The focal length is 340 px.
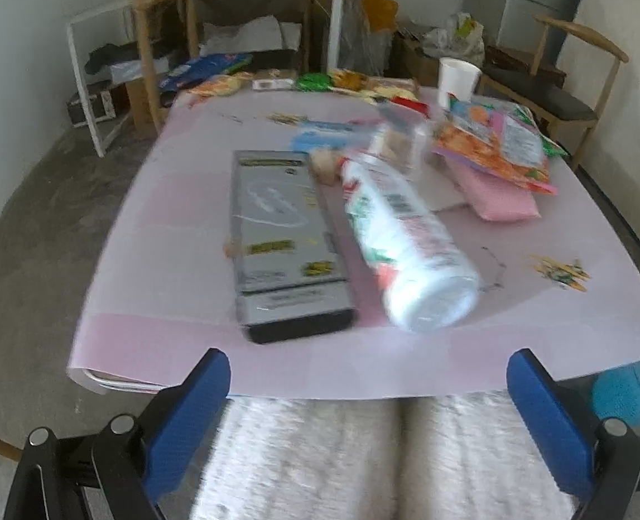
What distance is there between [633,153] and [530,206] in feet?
4.43

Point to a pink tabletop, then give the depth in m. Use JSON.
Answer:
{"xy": [532, 309], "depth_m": 0.252}

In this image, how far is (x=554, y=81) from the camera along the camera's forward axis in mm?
1150

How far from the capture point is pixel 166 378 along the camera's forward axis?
0.22m

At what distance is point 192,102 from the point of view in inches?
21.41

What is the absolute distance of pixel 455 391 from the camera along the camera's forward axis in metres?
0.21

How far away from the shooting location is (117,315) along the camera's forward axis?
0.818ft

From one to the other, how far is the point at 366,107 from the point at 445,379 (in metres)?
0.45

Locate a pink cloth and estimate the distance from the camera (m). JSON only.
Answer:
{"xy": [504, 206], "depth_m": 0.308}

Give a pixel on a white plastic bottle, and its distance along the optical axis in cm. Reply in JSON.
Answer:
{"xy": [409, 242], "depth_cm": 22.2}

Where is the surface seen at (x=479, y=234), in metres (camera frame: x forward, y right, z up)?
(0.316, 0.160, 0.026)

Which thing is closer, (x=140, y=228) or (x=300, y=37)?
(x=140, y=228)

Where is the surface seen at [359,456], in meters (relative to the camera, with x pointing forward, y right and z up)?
(0.219, 0.025, -0.143)

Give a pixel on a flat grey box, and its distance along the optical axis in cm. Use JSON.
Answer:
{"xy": [284, 236], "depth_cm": 27.1}

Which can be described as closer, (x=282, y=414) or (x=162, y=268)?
(x=282, y=414)

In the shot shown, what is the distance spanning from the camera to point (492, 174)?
0.996 feet

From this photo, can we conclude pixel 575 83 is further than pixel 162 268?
Yes

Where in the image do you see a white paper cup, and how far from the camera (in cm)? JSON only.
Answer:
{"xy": [457, 80], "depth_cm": 49.2}

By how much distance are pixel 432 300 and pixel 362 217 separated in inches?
3.59

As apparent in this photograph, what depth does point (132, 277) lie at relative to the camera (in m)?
0.28

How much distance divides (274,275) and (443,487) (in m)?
0.21

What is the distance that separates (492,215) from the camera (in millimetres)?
305
